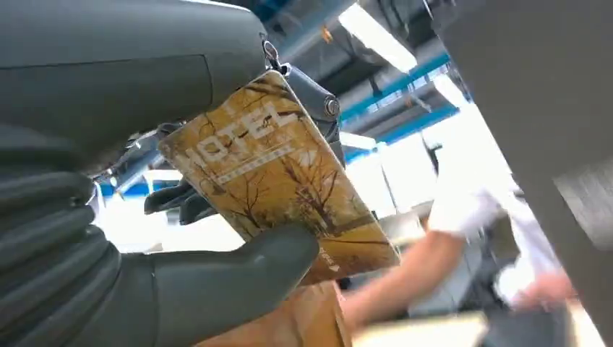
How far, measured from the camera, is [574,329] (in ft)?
0.805

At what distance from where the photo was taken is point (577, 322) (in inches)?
9.99
